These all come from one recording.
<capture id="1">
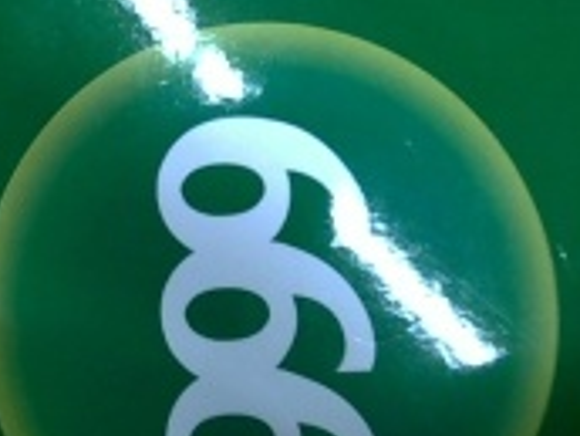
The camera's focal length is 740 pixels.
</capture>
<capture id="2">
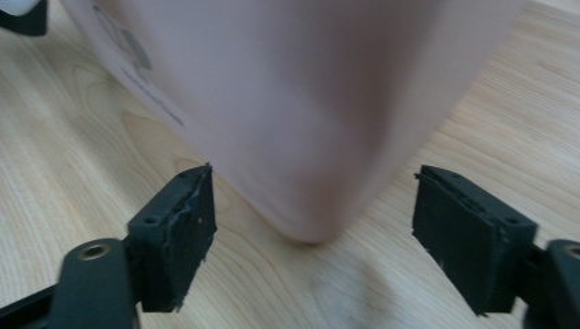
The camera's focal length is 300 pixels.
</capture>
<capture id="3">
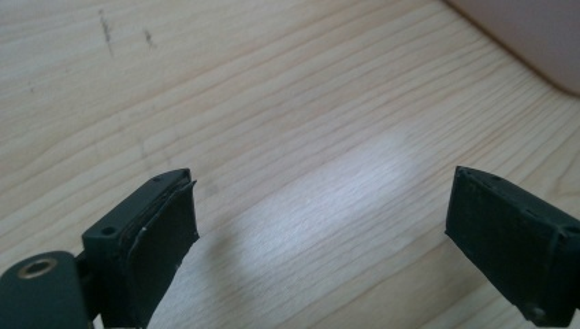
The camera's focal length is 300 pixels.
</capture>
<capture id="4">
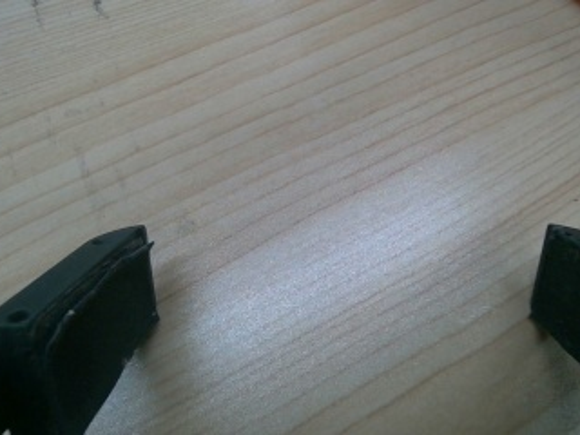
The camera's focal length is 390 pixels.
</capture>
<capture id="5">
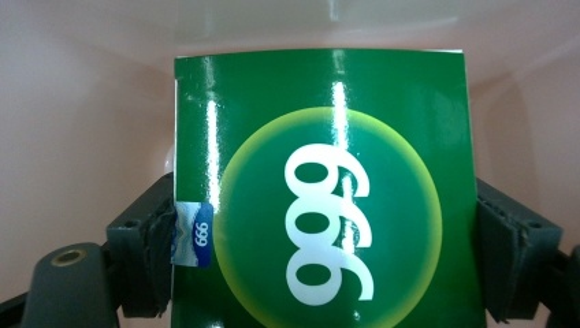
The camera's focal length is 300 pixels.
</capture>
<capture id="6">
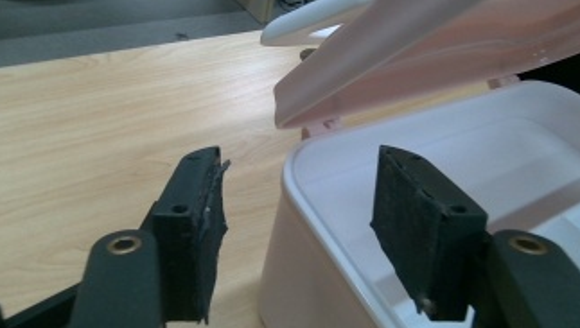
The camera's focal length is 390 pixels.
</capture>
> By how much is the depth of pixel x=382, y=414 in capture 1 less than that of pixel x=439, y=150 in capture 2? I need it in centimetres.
9.4 cm
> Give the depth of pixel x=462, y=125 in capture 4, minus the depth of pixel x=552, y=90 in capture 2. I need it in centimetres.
-7.2 cm
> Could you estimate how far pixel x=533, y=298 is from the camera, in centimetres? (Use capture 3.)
Approx. 6.5 cm
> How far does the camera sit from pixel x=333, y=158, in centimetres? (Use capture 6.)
Approx. 19.9 cm
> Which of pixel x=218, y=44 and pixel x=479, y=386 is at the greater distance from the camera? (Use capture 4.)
Pixel x=218, y=44
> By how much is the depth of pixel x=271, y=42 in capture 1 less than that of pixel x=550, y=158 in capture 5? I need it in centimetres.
9.5 cm
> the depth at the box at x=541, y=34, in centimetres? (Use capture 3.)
Approx. 13.6 cm
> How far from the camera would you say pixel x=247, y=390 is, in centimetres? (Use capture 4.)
Approx. 9.7 cm
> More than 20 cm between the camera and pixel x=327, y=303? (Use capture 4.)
No
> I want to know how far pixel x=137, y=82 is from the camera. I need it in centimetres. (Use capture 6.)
Approx. 39.1 cm
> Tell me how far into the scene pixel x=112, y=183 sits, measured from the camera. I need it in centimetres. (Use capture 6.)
Approx. 29.9 cm
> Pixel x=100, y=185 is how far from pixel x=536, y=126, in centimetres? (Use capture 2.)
Approx. 25.4 cm
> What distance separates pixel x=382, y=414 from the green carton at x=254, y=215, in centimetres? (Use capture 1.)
Approx. 2.3 cm
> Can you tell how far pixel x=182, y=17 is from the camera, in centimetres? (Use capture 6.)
Approx. 168.2 cm
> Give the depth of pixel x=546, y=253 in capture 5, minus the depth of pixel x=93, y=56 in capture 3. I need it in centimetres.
-10.0 cm
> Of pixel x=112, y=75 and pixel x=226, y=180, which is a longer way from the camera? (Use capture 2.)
Pixel x=112, y=75
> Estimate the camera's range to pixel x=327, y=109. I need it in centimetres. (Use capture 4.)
Approx. 12.8 cm
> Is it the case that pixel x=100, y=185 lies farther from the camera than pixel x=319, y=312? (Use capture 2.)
Yes
